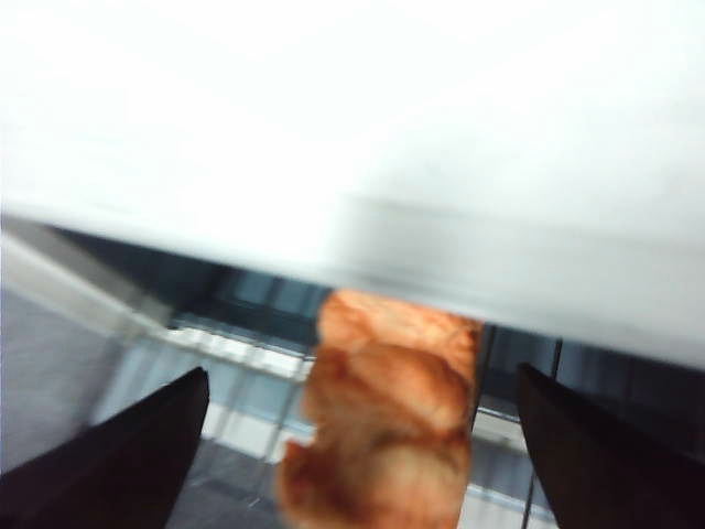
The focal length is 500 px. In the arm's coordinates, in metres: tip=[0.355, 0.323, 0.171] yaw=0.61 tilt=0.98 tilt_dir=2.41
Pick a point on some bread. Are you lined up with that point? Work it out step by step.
Bread: at (387, 431)
Spot straight below the gripper: (365, 382)
Offset right in the picture: about 0.012 m
Offset up in the picture: about -0.018 m
Picture right, in the arm's axes = (cos(yaw), sin(yaw)) = (cos(0.61), sin(0.61)) = (0.820, 0.573)
Picture up, in the arm's axes = (-sin(yaw), cos(yaw)) = (-0.573, 0.820)
Move = offset right * picture right + offset up * picture up = 0.012 * (0.820, 0.573) + (-0.018) * (-0.573, 0.820) = (0.020, -0.008) m
New position = tip + move = (0.355, 0.323) + (0.020, -0.008) = (0.375, 0.315) m
Distance to move = sqrt(0.020^2 + (-0.008)^2) = 0.022 m
Lined up (within 0.02 m)? 0.022 >= 0.02, so no
